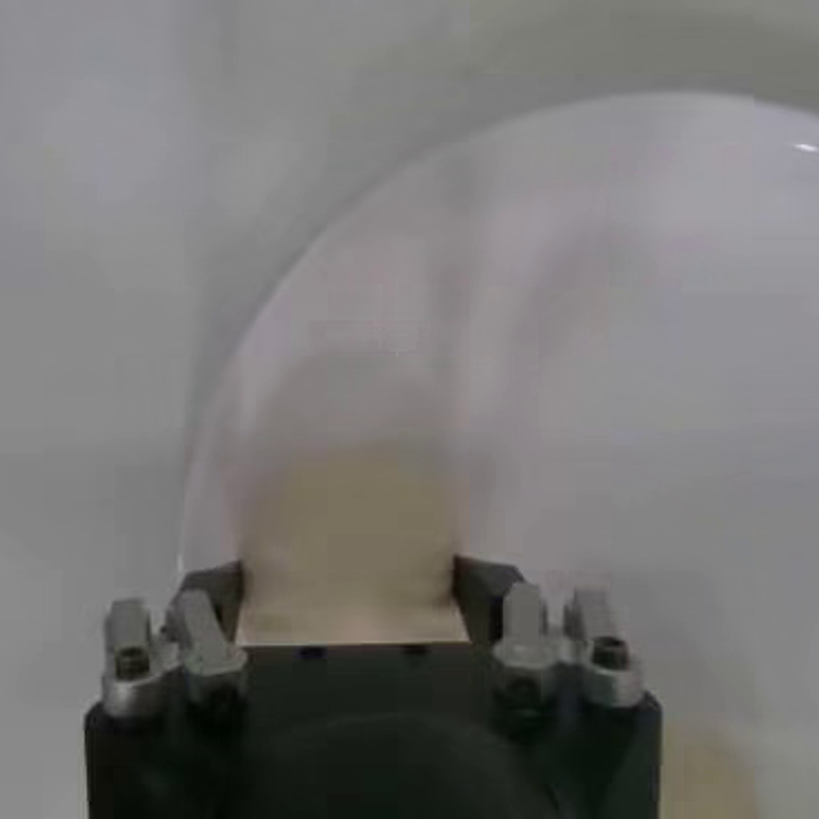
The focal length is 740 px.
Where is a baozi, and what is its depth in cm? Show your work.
Position in the image: (350, 535)
Endpoints: (242, 549), (454, 542)
Span in pixels = √((454 - 242)² + (549 - 542)²) = 212 px
Physical span ≈ 7.2 cm
Depth = focal length · physical span / span in pixels = 740 · 7.2 / 212 = 25.1 cm
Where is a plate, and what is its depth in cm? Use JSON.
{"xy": [662, 379], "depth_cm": 25.0}
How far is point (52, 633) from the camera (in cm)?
27.1
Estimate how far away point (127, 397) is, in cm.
27.4
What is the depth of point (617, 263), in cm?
24.9
